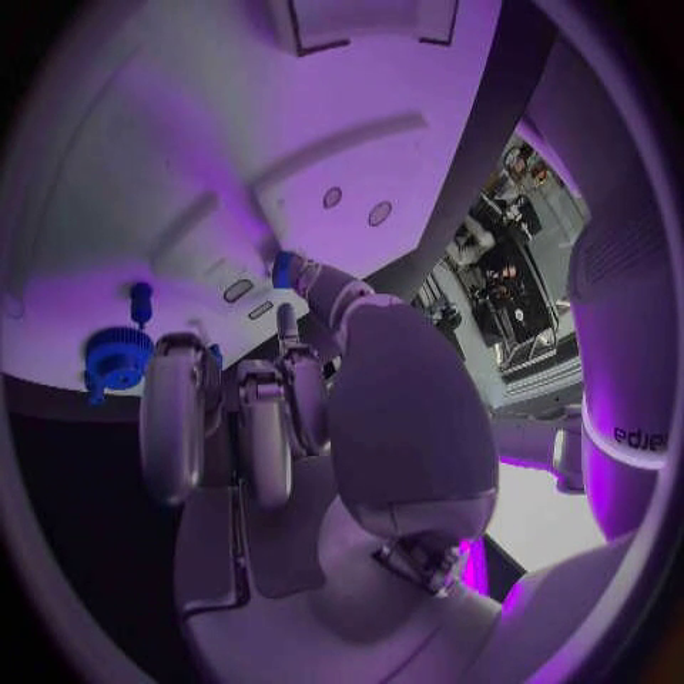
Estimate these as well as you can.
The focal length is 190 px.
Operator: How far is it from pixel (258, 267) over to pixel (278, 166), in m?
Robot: That's roughly 0.060 metres.
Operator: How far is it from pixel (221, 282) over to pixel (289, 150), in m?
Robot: That's roughly 0.080 metres.
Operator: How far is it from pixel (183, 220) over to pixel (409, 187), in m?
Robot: That's roughly 0.158 metres.
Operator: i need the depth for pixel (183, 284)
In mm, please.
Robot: Around 94 millimetres.
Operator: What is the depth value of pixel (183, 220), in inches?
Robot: Looks like 2.8 inches.
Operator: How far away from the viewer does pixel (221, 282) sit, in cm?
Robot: It's about 11.4 centimetres away.
